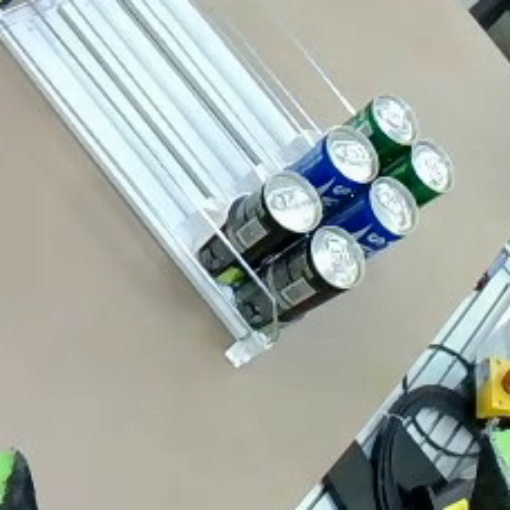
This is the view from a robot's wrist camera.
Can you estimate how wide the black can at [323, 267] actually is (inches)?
roughly 1.9 inches
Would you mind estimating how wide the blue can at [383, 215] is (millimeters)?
roughly 57 millimeters
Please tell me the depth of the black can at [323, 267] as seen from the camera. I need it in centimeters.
roughly 60.2 centimeters
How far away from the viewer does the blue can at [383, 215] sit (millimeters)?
roughly 633 millimeters
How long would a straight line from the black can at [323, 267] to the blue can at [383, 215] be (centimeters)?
roughly 7.3 centimeters
